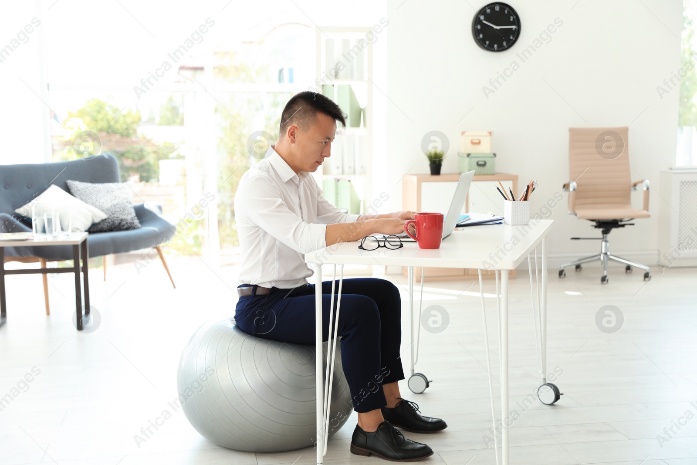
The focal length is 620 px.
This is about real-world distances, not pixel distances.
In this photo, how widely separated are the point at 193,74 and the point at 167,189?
36.9 inches

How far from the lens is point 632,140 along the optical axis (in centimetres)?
493

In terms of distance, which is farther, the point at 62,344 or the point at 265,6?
the point at 265,6

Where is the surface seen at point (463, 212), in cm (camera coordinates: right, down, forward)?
(81, -14, 437)

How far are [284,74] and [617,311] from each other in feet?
9.74

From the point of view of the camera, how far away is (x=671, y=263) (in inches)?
195

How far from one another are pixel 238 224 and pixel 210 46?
3.22m

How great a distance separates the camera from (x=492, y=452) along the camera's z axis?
6.57 feet

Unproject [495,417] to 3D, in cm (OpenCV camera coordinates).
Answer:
(47, 59, 200)

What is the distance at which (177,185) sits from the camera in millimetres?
5055

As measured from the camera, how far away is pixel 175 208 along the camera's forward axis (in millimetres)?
5074

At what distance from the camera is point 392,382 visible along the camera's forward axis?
2133mm

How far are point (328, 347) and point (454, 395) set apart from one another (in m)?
0.83

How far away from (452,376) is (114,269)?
128 inches

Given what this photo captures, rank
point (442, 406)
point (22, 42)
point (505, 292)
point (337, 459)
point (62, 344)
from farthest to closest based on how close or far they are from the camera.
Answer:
1. point (22, 42)
2. point (62, 344)
3. point (442, 406)
4. point (337, 459)
5. point (505, 292)

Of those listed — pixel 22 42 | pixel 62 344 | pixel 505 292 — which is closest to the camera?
pixel 505 292

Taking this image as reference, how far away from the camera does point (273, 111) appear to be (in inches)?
195

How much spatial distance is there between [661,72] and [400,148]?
2145 mm

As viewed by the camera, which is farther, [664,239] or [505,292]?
[664,239]

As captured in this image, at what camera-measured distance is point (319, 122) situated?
1.99m

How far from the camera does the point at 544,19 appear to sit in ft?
15.5

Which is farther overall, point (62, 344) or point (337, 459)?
point (62, 344)

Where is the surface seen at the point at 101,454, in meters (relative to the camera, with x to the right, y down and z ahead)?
(-0.79, 0.71, 2.01)
